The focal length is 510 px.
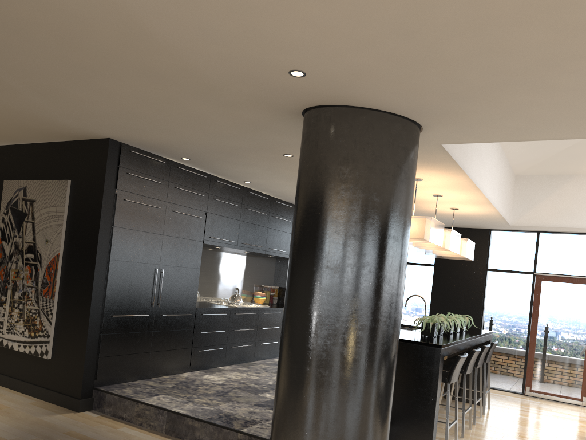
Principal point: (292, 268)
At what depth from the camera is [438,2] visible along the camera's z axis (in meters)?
2.09

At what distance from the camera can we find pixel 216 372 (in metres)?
6.50

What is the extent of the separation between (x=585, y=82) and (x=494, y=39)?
71 cm

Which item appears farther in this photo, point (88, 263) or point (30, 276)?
point (30, 276)

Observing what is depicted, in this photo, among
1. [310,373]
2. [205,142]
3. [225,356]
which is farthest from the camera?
[225,356]

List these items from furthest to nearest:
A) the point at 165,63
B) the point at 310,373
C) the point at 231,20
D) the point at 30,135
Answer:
the point at 30,135, the point at 310,373, the point at 165,63, the point at 231,20

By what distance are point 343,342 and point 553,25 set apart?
212cm

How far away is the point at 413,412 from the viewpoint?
15.5 ft

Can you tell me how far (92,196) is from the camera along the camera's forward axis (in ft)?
16.7

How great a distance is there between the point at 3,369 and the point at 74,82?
143 inches

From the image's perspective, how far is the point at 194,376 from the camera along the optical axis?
6.16 metres

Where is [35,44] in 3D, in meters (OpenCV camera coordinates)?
(-1.50, -1.30, 2.94)

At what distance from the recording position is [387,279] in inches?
138

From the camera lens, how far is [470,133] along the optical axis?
12.2 feet

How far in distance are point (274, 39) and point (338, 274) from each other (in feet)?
4.98

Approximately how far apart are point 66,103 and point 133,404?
108 inches

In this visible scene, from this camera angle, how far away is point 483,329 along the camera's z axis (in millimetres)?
8803

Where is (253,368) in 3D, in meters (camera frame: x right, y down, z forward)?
(-0.55, 1.40, 7.08)

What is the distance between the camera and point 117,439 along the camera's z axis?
171 inches

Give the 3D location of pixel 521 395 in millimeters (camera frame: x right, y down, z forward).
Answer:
(3791, 2096, 8376)

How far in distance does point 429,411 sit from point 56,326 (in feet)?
12.5

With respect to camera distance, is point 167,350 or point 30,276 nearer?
point 30,276

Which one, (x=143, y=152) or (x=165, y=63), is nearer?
(x=165, y=63)
